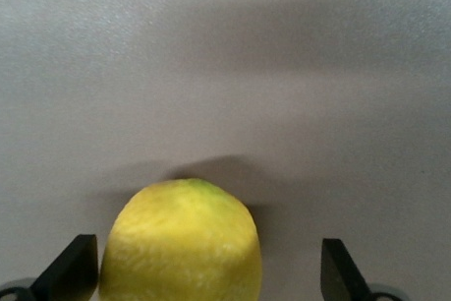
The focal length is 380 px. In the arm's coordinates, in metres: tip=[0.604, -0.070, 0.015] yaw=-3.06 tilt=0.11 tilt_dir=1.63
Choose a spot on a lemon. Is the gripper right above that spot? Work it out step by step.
Lemon: at (179, 264)
Going straight down, the gripper lands at: (210, 256)
Error right in the picture ≈ -0.007 m
Error up in the picture ≈ 0.021 m, ignoring height (the point only appears below the landing spot because of the viewpoint)
Picture right, in the arm's axes = (cos(yaw), sin(yaw)) = (cos(-3.06), sin(-3.06)) = (-0.997, -0.082)
Picture up, in the arm's axes = (-sin(yaw), cos(yaw)) = (0.082, -0.997)
Move = error right * picture right + error up * picture up = -0.007 * (-0.997, -0.082) + 0.021 * (0.082, -0.997) = (0.009, -0.020) m
New position = tip + move = (0.604, -0.070) + (0.009, -0.020) = (0.613, -0.090) m
Length of the move = sqrt(0.009^2 + (-0.020)^2) = 0.022 m
Lined up (within 0.02 m)? 0.022 >= 0.02, so no
